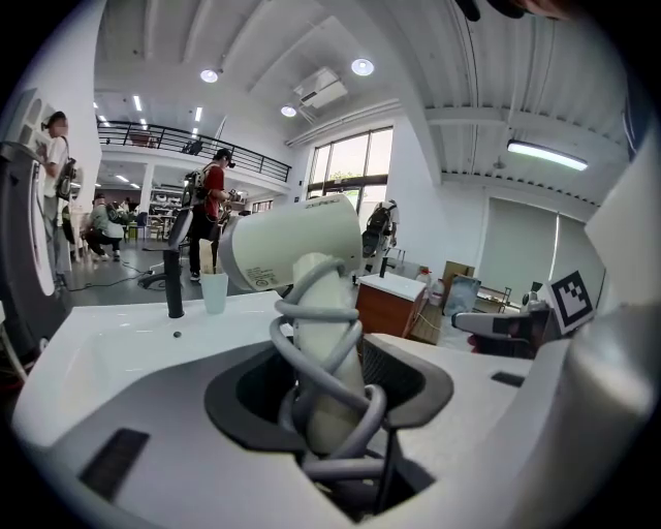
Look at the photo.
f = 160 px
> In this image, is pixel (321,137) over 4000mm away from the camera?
Yep.
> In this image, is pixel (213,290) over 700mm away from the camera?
Nope.
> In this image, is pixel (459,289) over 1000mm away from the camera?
Yep.
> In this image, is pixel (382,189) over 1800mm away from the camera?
Yep.
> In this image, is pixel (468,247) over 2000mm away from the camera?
Yep.
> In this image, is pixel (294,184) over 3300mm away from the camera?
Yep.
